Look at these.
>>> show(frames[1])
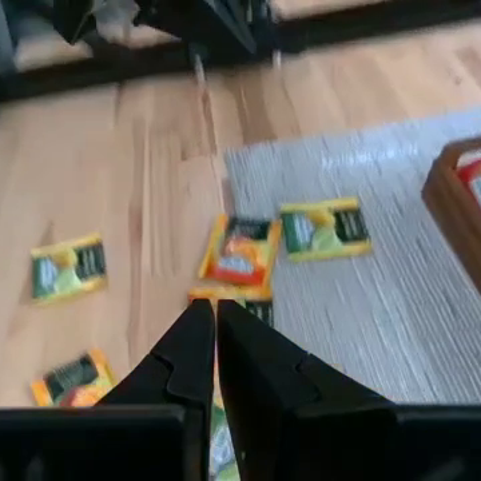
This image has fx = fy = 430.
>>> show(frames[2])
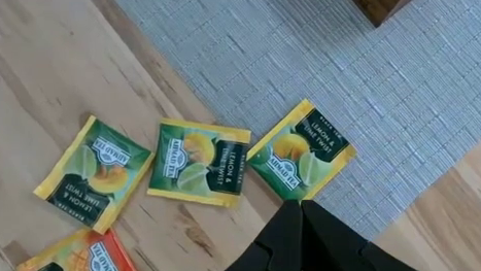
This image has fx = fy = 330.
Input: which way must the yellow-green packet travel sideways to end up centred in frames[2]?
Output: right
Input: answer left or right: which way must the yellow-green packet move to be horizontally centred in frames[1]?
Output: left
